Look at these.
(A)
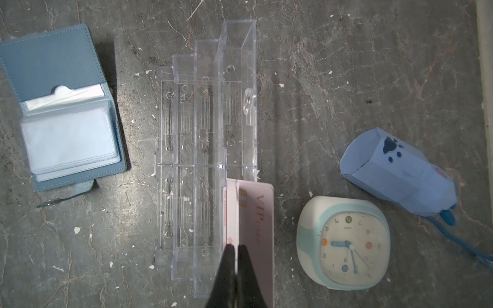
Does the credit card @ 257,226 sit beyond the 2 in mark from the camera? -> Yep
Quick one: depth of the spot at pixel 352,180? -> 7.8 in
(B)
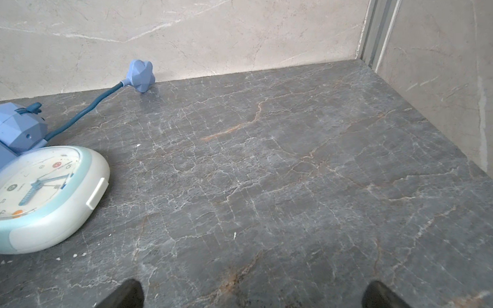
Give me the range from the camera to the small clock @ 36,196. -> 8.0 in
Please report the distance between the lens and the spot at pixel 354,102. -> 12.7 in
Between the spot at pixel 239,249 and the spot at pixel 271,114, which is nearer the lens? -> The spot at pixel 239,249
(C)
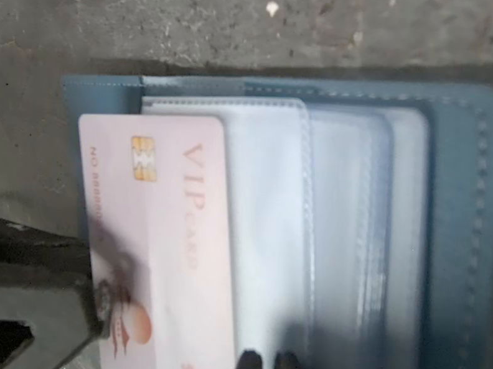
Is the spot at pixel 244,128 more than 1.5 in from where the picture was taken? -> Yep
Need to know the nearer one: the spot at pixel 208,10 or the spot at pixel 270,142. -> The spot at pixel 270,142
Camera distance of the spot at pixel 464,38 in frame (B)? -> 11.1 in
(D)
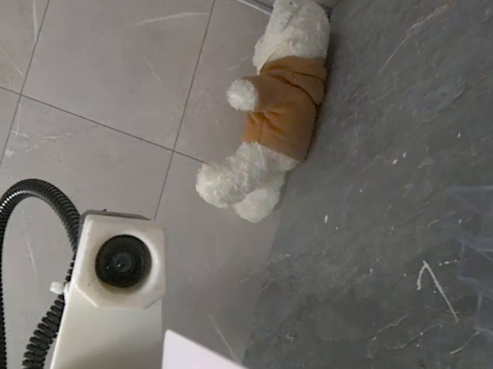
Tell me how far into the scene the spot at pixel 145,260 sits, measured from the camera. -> 7.6 in
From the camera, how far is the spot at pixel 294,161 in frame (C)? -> 3.3 in
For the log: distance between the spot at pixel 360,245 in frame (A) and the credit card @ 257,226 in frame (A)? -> 6.3 in
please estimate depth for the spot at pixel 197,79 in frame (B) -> 15.9 in
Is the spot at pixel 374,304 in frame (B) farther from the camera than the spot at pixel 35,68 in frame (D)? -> Nope
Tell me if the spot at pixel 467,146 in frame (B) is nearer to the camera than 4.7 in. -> Nope
